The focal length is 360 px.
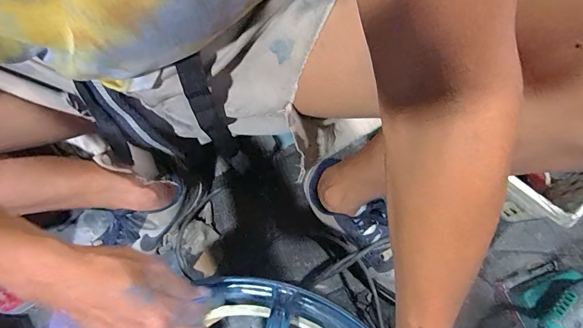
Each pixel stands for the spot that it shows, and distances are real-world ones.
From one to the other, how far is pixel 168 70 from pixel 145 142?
5.43 inches

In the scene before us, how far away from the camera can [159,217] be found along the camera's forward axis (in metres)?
0.558

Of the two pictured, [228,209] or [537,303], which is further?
[228,209]

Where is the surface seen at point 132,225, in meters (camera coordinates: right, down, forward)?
(-0.235, 0.093, 0.535)

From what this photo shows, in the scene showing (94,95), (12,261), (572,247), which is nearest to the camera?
(12,261)

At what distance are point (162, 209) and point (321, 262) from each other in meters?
0.263

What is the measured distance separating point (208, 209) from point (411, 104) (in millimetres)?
494

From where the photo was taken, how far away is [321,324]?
373mm

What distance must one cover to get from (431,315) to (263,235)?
1.287 ft

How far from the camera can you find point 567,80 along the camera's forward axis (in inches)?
7.20

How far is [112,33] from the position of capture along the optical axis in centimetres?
24.5

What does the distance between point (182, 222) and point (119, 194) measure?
123 millimetres

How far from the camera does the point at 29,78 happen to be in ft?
1.223

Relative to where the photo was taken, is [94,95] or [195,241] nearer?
[94,95]

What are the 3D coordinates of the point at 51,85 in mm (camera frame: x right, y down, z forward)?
(-245, -79, 381)

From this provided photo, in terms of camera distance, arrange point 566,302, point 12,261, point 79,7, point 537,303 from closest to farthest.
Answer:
point 79,7
point 12,261
point 566,302
point 537,303

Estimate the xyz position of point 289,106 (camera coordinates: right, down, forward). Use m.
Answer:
(-0.002, -0.058, 0.378)

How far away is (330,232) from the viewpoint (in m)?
0.546

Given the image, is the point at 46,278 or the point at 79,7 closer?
the point at 79,7

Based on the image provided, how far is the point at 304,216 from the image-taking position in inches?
24.37

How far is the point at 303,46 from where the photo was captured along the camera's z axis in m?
0.323

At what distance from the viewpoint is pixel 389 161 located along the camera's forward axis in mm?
225

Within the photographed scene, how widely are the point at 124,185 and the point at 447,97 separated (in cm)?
47.2
